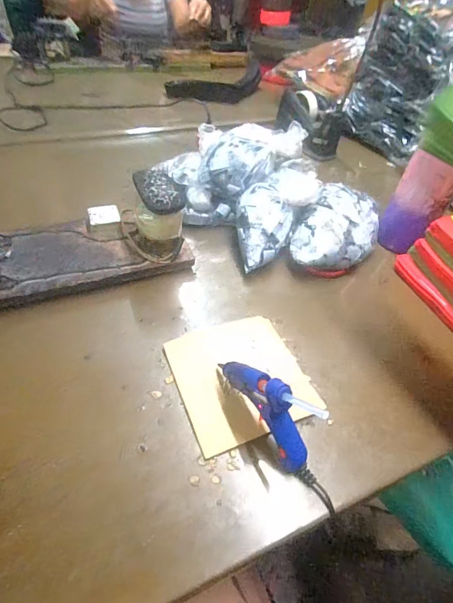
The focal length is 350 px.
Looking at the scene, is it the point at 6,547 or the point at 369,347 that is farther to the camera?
the point at 369,347

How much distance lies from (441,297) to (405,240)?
0.429 feet

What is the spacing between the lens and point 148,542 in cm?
33.3

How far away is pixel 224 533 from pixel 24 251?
478 mm

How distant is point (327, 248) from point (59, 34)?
4.099 feet

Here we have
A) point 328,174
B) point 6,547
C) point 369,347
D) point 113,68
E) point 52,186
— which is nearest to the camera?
point 6,547

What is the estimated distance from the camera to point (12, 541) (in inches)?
12.77

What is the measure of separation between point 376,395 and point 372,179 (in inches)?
29.41

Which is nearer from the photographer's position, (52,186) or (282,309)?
(282,309)

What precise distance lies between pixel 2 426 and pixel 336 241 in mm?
526

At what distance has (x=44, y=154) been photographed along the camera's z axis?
1077 mm

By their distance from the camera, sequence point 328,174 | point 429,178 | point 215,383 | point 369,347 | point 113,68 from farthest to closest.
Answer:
1. point 113,68
2. point 328,174
3. point 429,178
4. point 369,347
5. point 215,383

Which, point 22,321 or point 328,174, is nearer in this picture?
point 22,321

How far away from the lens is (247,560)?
336 mm

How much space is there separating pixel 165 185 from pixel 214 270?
156 mm

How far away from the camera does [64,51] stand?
1.21 meters

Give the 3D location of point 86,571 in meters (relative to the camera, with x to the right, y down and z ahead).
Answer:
(-0.125, 0.242, 0.315)

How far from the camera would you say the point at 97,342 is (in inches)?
18.86

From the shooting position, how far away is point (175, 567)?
1.067ft

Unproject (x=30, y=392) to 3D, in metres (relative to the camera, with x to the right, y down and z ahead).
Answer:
(-0.233, 0.108, 0.419)

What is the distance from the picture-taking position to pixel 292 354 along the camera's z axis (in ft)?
1.60

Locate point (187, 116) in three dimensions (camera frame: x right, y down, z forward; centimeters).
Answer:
(-12.9, -61.5, 117.0)

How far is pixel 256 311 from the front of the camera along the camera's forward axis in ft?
1.75
